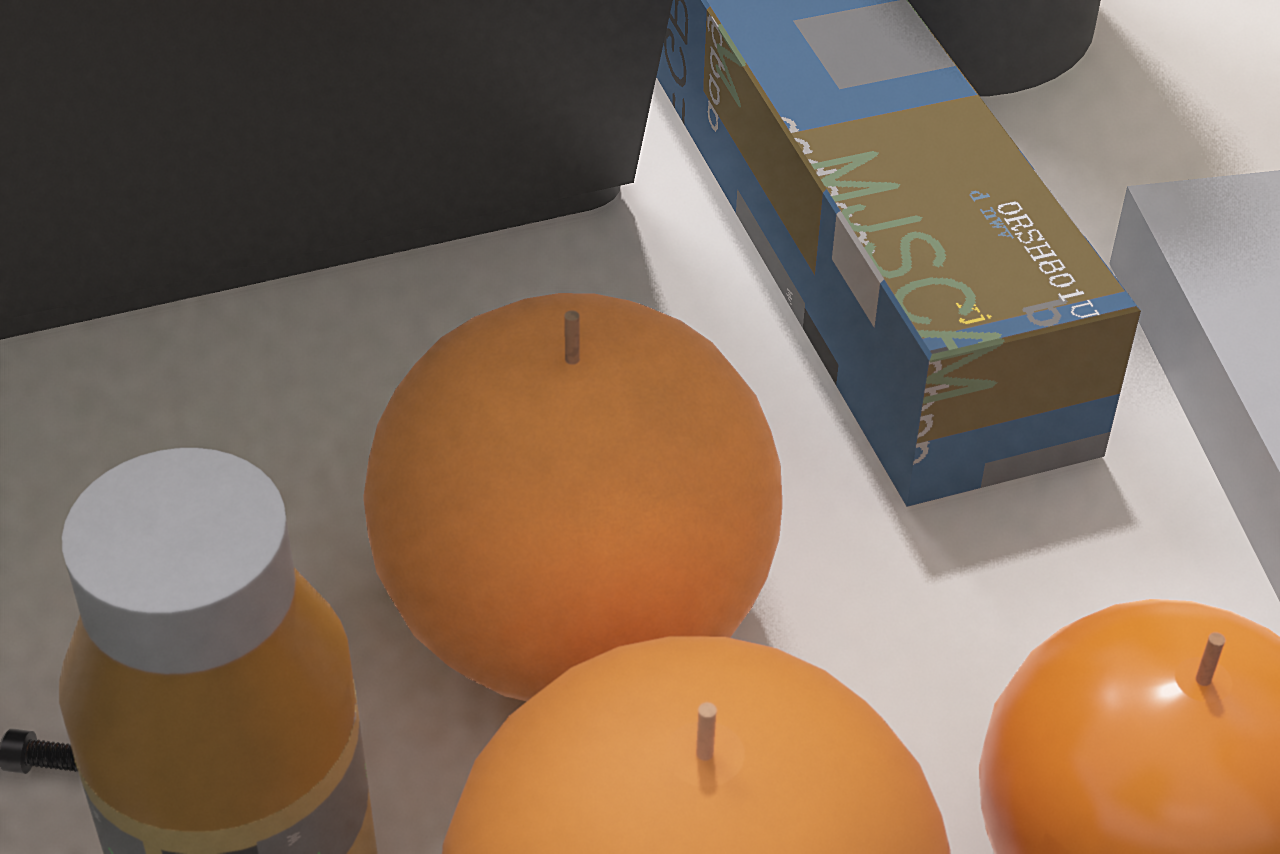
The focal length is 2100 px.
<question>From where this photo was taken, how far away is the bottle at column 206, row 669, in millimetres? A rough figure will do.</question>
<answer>About 285 mm from the camera.</answer>
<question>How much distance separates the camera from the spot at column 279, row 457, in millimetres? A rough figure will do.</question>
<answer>That's 437 mm.</answer>
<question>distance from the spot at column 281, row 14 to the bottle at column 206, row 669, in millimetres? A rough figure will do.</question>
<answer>Roughly 154 mm in a straight line.</answer>
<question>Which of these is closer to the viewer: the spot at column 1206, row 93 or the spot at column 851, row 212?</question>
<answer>Closer: the spot at column 851, row 212</answer>
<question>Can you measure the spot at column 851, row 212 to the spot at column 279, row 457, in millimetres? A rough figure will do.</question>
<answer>About 129 mm, straight-line.</answer>
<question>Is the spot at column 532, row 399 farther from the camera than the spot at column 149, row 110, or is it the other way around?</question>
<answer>The spot at column 149, row 110 is more distant.</answer>
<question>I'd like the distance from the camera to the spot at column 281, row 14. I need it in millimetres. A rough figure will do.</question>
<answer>The depth is 393 mm.</answer>
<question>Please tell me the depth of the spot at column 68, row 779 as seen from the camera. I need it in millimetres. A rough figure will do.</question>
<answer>Depth: 380 mm.</answer>
